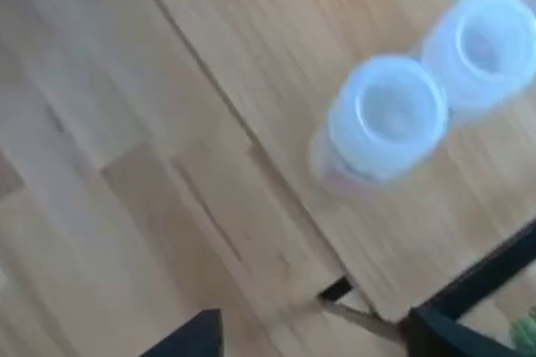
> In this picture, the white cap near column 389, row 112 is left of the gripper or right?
From what I can see, right.
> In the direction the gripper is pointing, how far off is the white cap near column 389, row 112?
I'd say 57 mm.
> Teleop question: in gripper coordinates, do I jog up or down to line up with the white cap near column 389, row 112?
Move the gripper up.
